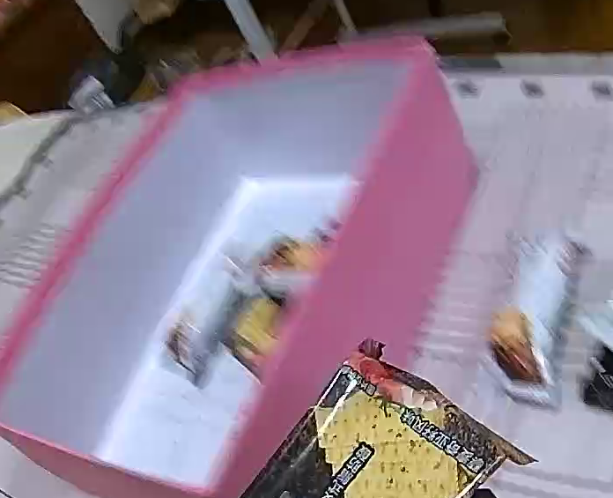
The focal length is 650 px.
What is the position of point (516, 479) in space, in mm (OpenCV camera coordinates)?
(96, 105, 278)

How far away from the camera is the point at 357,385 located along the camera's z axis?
156 mm

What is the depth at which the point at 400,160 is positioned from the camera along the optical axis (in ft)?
1.101

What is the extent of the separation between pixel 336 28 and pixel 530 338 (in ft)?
3.939

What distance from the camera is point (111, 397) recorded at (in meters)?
0.430

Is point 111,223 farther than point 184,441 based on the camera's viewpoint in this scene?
Yes

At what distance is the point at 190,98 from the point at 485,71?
237 mm

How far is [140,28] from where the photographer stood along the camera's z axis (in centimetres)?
189.7

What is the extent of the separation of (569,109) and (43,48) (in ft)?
3.872

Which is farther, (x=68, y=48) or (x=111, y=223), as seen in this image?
(x=68, y=48)

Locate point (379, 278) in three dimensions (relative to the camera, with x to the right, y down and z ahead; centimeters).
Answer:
(3.5, 1.4, 31.9)

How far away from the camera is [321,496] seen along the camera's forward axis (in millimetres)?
144

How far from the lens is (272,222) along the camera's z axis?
1.619ft

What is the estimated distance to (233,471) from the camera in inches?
9.21

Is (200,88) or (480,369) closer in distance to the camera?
(480,369)

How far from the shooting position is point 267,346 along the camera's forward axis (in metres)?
0.390

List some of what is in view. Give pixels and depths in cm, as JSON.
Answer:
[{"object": "box", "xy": [385, 278], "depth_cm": 32.4}]

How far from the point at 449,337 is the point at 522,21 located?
117.7 cm
